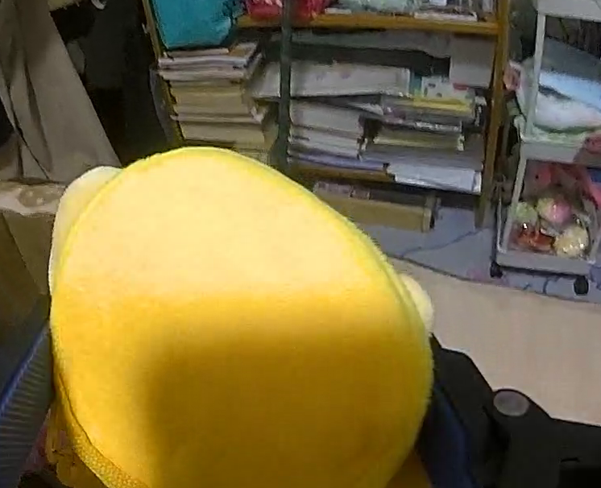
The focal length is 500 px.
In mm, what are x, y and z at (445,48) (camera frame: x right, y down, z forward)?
(286, -357, 865)

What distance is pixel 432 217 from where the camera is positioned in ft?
3.358

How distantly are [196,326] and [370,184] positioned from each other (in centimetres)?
99.7

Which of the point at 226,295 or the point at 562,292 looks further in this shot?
the point at 562,292

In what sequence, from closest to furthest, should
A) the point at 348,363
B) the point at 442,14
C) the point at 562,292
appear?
the point at 348,363 → the point at 442,14 → the point at 562,292

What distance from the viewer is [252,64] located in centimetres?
91.7

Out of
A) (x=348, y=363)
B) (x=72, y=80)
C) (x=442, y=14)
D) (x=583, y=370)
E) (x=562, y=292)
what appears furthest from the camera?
(x=72, y=80)

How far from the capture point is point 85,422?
87 mm

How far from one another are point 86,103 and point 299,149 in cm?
46.6

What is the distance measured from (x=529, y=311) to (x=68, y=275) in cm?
32.5

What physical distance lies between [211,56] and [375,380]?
2.989 feet

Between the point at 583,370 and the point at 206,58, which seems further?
the point at 206,58

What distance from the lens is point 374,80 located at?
906mm

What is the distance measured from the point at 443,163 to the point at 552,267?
0.995 ft

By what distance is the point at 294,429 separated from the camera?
8.1cm

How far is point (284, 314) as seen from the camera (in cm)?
8.4

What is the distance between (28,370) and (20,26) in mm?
1022

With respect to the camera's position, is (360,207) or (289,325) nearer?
(289,325)

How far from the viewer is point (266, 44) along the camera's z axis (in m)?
0.922

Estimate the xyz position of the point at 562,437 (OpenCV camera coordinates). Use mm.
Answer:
(49, 37, 78)

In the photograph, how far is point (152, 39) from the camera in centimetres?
90.8

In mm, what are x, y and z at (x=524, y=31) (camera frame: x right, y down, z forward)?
(421, -363, 780)

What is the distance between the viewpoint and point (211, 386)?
0.273 ft
